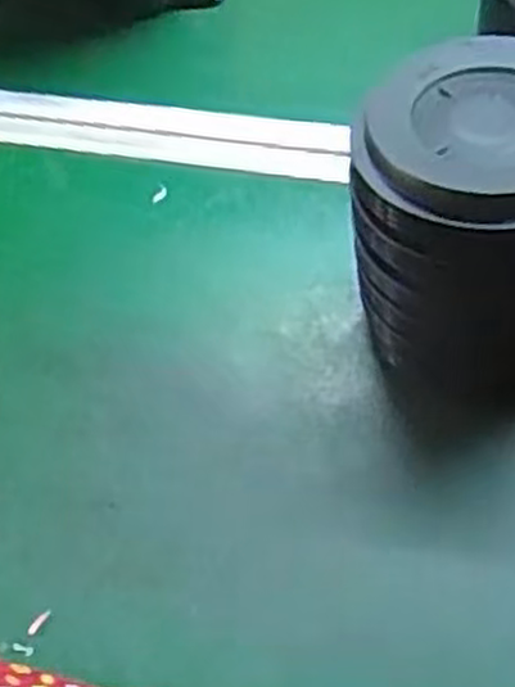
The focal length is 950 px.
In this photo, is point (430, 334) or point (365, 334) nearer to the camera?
point (430, 334)

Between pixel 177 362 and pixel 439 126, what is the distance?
18.3 cm

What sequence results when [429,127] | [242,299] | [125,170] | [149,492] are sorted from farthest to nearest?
[125,170]
[242,299]
[149,492]
[429,127]

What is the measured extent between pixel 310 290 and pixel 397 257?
10.1cm

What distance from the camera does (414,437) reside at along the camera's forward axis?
47.1 cm

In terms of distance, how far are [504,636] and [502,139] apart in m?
0.22

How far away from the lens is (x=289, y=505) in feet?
1.49

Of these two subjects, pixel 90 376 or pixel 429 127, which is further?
pixel 90 376

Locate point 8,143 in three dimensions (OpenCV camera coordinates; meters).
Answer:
(-0.158, -0.127, 0.634)

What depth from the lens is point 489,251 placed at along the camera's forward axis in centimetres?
39.8

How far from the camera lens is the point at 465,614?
413 mm

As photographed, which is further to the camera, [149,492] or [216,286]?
[216,286]

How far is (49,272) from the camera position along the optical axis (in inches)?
22.16

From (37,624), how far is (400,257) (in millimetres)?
238

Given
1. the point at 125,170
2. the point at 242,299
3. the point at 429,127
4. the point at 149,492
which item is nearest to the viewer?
the point at 429,127

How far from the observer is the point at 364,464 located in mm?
463

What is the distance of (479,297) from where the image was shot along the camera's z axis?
0.42 m

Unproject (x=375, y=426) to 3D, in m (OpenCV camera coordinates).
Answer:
(0.061, 0.043, 0.477)

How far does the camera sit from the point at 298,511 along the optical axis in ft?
1.48

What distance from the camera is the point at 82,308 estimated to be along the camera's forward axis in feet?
1.77

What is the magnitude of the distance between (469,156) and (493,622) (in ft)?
0.68

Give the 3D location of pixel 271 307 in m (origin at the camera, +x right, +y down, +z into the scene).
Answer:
(0.009, -0.019, 0.526)

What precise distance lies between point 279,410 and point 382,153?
0.15m
